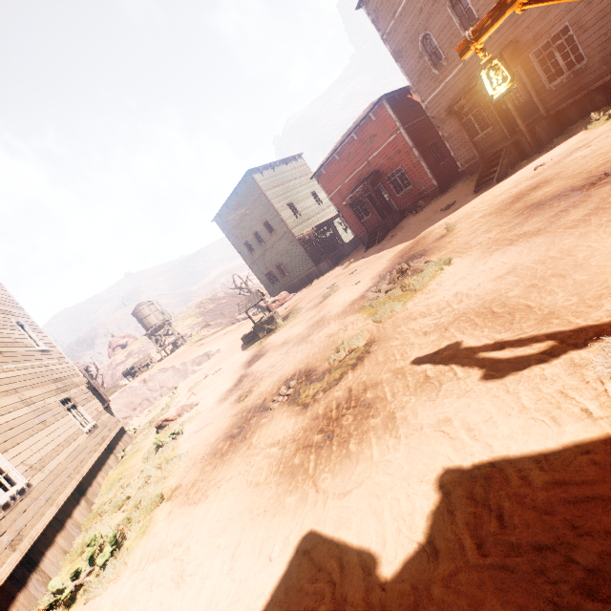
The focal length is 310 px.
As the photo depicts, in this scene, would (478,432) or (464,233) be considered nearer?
(478,432)

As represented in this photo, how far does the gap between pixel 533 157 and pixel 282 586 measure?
15582mm

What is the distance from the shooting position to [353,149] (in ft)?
69.9

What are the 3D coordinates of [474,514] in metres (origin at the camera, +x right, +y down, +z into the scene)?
(1.24, 1.53, 2.24)

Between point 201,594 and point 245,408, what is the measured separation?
480cm

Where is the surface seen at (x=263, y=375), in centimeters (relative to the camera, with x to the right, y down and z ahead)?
(-136, 225, 978)

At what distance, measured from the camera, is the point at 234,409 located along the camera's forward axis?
338 inches

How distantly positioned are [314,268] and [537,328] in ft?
81.4

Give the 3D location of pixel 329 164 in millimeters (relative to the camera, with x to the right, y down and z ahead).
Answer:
(1856, -10738, 23297)

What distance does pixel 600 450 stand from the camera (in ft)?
6.86

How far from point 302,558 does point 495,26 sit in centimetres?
535

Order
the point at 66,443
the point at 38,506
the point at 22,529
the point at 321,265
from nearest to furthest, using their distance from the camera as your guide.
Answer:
the point at 22,529 < the point at 38,506 < the point at 66,443 < the point at 321,265

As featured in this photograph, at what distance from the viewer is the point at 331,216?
29.0 m

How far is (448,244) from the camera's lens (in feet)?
29.3

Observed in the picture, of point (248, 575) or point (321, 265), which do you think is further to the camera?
point (321, 265)

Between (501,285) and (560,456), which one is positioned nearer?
(560,456)

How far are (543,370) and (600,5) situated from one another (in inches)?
561

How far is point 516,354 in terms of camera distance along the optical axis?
337 centimetres

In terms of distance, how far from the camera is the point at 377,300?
8.40 metres

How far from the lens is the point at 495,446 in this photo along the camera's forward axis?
2.58 metres

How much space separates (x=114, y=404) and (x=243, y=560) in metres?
22.1

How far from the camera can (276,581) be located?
2.81 m

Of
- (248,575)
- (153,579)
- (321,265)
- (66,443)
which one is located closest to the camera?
(248,575)
